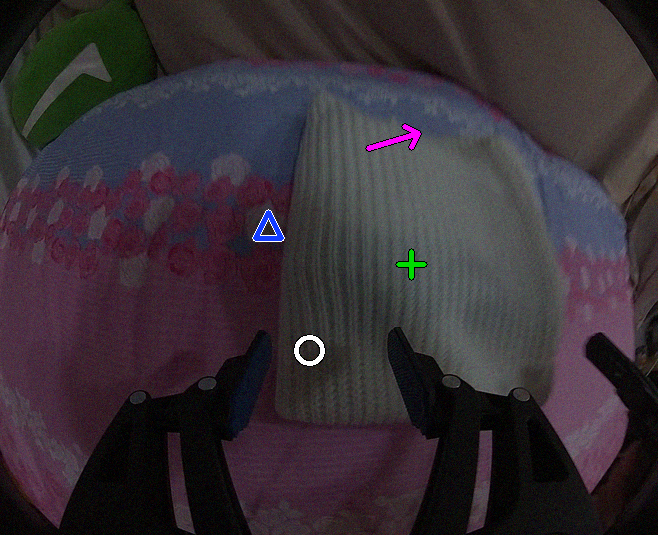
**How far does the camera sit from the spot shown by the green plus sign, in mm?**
140

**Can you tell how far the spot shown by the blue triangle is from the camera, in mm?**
202

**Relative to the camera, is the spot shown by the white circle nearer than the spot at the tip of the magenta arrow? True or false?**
true

